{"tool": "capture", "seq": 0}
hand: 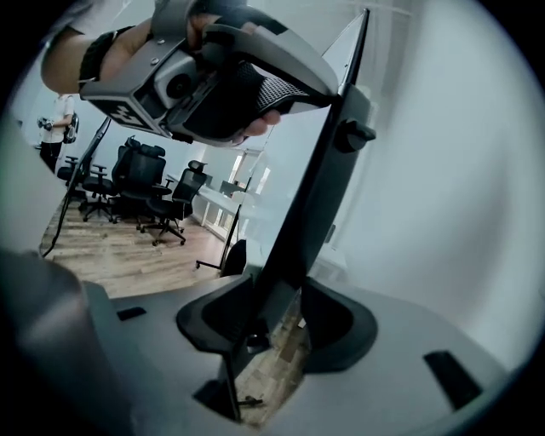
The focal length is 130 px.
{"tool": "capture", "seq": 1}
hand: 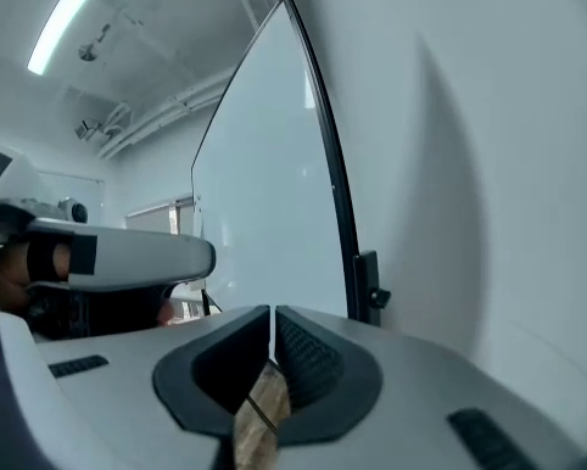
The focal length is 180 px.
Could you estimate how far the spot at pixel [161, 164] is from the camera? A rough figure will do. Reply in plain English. I'd estimate 2.0 metres.
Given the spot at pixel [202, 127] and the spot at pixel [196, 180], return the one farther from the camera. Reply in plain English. My answer is the spot at pixel [202, 127].
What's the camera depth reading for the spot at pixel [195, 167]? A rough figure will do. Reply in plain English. Roughly 1.1 metres from the viewpoint.
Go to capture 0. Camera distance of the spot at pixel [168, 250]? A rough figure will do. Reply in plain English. 1.2 metres, roughly.
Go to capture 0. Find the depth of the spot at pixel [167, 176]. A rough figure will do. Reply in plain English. 2.2 metres from the camera.
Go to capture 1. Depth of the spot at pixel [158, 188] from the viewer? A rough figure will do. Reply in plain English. Close to 2.1 metres.
